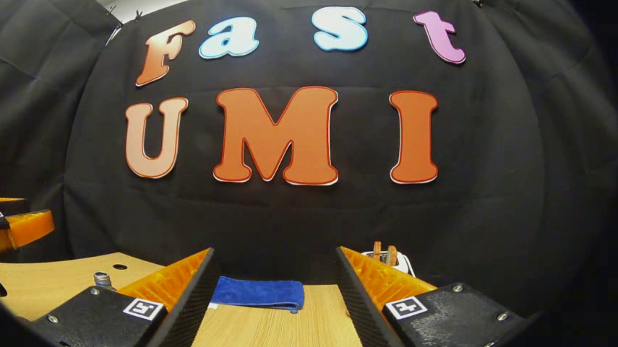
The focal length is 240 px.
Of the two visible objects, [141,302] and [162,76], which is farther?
[162,76]

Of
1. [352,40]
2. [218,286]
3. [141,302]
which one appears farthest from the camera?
[352,40]

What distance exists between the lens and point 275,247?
0.657 m

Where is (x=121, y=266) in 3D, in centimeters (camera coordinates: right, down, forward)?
(-65.2, 42.1, 56.6)

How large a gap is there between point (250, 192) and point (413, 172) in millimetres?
475

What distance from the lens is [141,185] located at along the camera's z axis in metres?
0.645

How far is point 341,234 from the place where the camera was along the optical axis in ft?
2.137

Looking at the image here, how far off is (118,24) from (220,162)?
1350 millimetres

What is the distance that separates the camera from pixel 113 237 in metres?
0.638

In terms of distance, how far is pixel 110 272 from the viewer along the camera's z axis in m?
0.491

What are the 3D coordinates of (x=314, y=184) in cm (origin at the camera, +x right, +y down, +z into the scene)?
(1.5, 3.4, 63.7)

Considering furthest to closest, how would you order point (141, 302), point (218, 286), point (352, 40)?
point (352, 40), point (218, 286), point (141, 302)

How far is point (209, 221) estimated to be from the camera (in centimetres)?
65.2

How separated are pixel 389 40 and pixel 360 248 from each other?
2.576ft

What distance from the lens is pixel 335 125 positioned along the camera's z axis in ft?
2.084

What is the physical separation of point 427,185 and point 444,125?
215mm

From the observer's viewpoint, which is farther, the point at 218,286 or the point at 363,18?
the point at 363,18

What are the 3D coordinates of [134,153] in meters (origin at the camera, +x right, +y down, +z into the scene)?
(-0.611, -0.067, 0.642)

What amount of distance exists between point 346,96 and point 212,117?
416mm

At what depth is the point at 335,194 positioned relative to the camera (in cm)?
64.3

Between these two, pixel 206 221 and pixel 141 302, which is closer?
pixel 141 302

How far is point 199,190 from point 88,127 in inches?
26.77

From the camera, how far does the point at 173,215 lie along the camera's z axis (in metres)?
0.652
